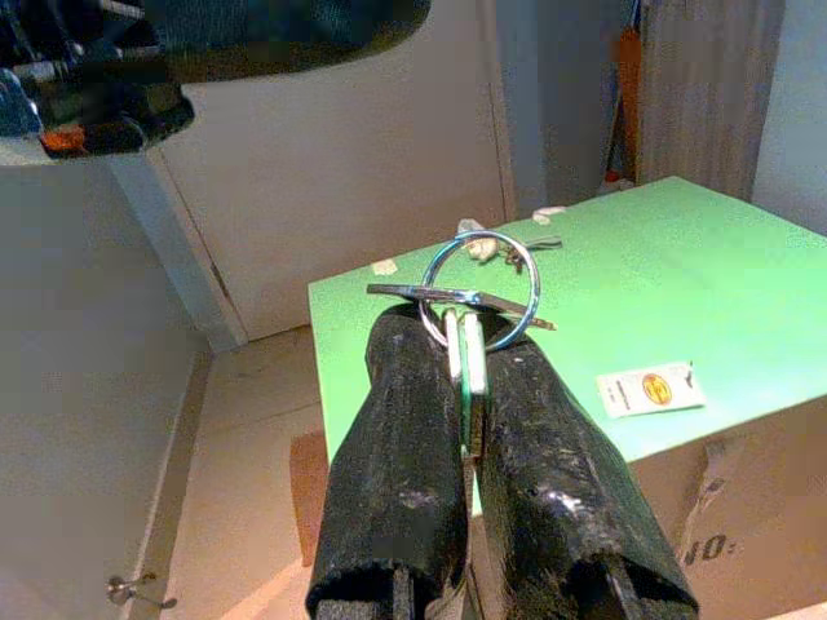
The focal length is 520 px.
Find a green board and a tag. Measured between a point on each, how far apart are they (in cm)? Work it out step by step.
Green board: at (669, 270), depth ≈ 60.7 cm
Tag: at (659, 388), depth ≈ 46.2 cm
Difference across the image ≈ 14.0 cm
Depth difference = 60.7 − 46.2 = 14.5 cm
Distance = √(difference across the image² + depth difference²) = √(14.0² + 14.5²) = 20.2 cm
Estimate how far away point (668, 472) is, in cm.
45.2
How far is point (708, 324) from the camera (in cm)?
51.7
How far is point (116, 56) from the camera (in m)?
0.132
